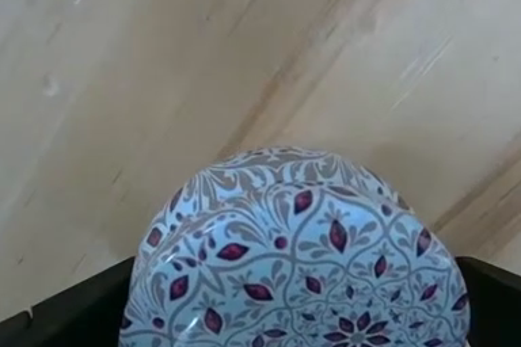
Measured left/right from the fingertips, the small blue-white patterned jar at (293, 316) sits 0.2 inches left.
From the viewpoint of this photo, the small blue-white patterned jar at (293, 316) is 2.8 inches away.
